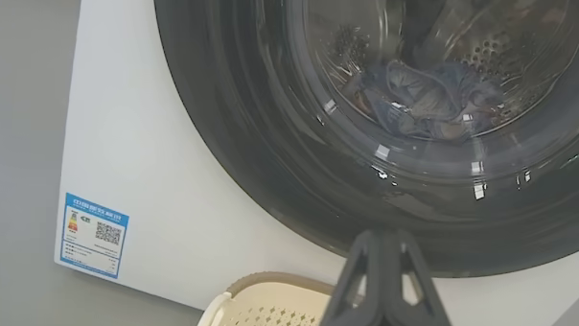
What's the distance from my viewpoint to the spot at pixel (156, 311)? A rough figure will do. 62 cm or so.
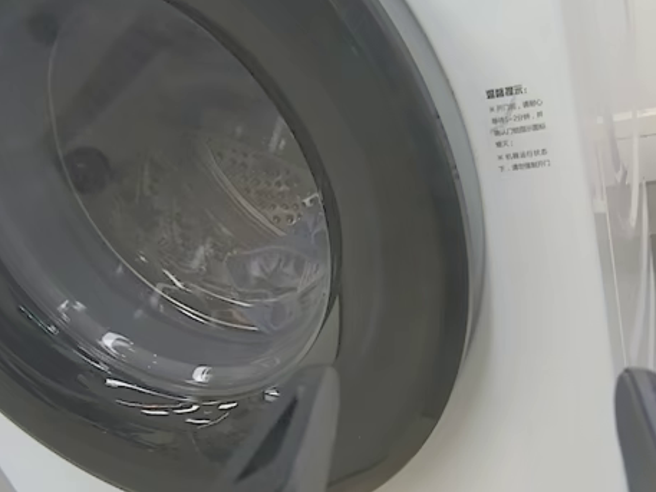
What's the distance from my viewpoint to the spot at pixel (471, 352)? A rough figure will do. 45 cm or so.
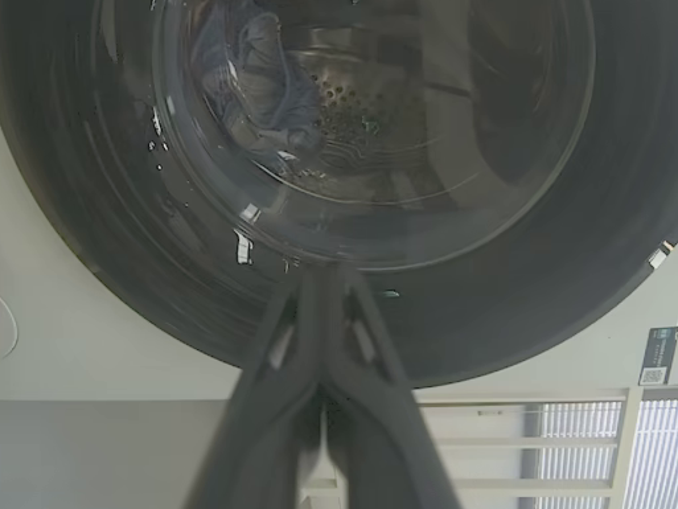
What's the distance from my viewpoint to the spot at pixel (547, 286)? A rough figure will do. 47 cm or so.
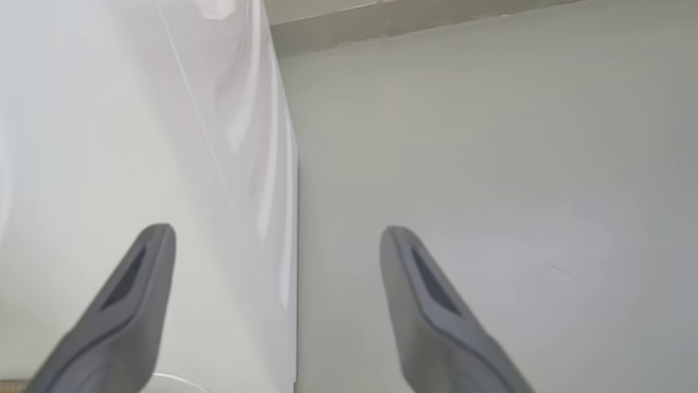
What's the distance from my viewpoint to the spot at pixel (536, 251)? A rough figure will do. 62 cm or so.
